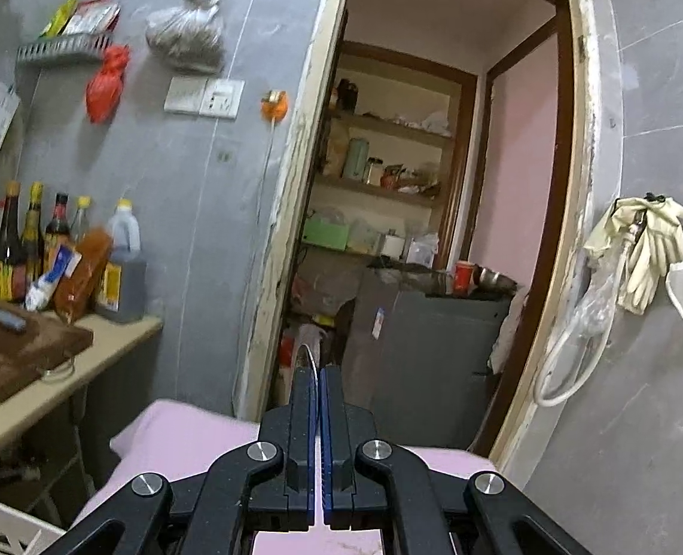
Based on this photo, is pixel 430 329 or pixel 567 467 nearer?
pixel 567 467

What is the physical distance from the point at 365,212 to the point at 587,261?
1457mm

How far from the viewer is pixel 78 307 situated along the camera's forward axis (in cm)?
59.4

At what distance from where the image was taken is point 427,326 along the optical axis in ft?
3.888

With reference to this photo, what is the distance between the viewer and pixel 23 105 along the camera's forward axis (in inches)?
23.81

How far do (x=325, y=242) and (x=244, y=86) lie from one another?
4.107ft

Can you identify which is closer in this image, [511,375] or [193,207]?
[193,207]

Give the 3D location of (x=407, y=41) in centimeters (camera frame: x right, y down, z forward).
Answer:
(41.9, -138.7, 182.7)

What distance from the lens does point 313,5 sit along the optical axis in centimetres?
67.6

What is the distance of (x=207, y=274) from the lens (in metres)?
0.750

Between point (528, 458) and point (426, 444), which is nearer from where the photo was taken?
point (528, 458)

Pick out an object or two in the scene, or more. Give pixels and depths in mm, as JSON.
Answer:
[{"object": "doorway", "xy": [427, 215], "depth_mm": 2153}]

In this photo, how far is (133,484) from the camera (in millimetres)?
59

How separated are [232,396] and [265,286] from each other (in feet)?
0.910

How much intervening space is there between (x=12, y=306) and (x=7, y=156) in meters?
0.427

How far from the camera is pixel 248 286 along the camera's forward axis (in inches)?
30.03

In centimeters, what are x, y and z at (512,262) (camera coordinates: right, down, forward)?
(70.2, -6.1, 138.9)

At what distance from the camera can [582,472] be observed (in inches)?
26.64
